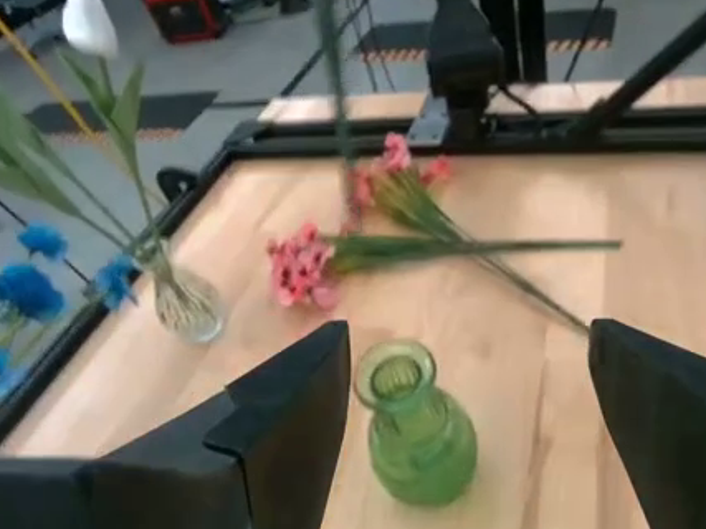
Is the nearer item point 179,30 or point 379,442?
point 379,442

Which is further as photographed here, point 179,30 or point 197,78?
point 179,30

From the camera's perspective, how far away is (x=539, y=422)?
407 mm

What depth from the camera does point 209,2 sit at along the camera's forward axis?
407.5 cm

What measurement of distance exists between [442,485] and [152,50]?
467.7 centimetres

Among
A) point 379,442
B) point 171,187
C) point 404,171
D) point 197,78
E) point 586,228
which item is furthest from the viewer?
point 197,78

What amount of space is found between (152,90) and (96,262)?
1780mm

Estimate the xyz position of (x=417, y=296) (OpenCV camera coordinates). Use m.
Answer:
(0.067, 0.033, 0.543)

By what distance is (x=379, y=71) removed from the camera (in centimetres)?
293.2

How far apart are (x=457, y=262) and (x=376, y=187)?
138 mm

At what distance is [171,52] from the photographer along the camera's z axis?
4216 millimetres

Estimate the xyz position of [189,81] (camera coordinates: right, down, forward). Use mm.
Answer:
(-1067, -1210, 3675)

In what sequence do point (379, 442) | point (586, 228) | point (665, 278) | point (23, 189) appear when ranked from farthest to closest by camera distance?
point (586, 228) > point (665, 278) > point (23, 189) > point (379, 442)

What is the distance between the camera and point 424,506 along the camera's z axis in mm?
389

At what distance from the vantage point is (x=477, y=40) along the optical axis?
1.947 feet

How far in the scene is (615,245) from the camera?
51.4cm

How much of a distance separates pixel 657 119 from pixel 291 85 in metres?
2.83

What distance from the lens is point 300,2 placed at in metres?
4.07

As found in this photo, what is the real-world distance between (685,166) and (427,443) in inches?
18.35

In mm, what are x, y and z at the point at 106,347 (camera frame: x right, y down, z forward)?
(-265, 91, 618)

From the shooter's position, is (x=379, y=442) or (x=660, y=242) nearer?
(x=379, y=442)

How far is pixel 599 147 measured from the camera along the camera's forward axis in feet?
2.05

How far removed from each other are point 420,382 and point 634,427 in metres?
0.23
